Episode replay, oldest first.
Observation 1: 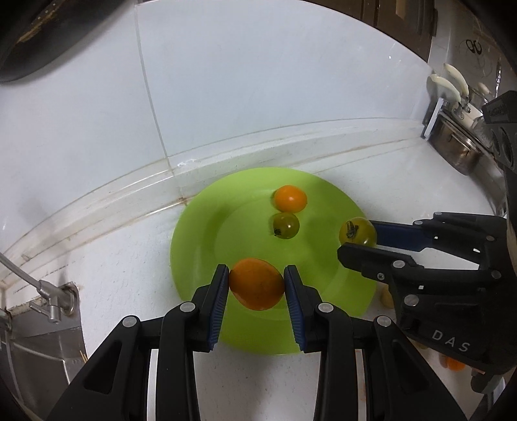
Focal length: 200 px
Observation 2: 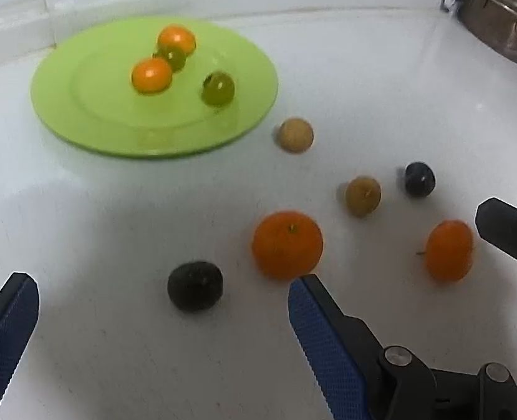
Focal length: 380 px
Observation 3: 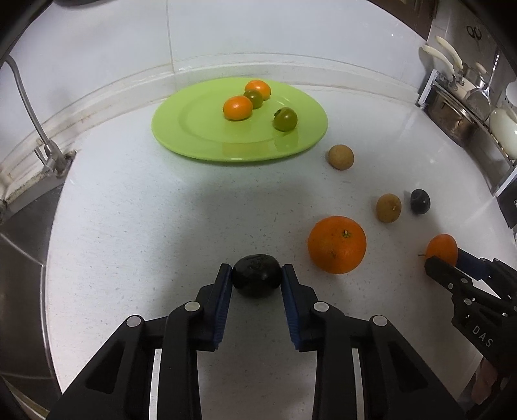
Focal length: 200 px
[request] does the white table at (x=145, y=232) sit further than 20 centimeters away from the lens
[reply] No
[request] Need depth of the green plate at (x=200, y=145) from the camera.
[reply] The image puts the green plate at (x=200, y=145) at a depth of 17.7 centimeters.
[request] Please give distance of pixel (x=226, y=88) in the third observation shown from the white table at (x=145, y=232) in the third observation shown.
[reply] Between pixel (x=226, y=88) in the third observation shown and the white table at (x=145, y=232) in the third observation shown, the distance is 25.0 centimeters.
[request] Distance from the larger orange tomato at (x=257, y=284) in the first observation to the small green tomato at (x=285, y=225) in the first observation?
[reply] The distance from the small green tomato at (x=285, y=225) in the first observation to the larger orange tomato at (x=257, y=284) in the first observation is 9.9 centimeters.
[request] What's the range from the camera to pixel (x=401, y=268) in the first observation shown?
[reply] Along the camera's viewing axis, pixel (x=401, y=268) in the first observation shown is 9.0 centimeters out.
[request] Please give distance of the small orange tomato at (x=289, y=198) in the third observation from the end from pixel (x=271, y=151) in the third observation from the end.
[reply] As the crow flies, the small orange tomato at (x=289, y=198) in the third observation from the end to pixel (x=271, y=151) in the third observation from the end is 8.5 centimeters.
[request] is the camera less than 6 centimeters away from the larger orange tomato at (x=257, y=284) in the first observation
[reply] No
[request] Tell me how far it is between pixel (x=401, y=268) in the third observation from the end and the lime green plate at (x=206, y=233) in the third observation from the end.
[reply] The 3D distance between pixel (x=401, y=268) in the third observation from the end and the lime green plate at (x=206, y=233) in the third observation from the end comes to 18.0 centimeters.
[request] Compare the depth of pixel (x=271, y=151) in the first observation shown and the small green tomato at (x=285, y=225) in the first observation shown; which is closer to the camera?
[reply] Of pixel (x=271, y=151) in the first observation shown and the small green tomato at (x=285, y=225) in the first observation shown, the camera is closer to the small green tomato at (x=285, y=225) in the first observation shown.
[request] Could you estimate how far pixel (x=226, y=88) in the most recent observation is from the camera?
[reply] Pixel (x=226, y=88) in the most recent observation sits 25.9 centimeters from the camera.
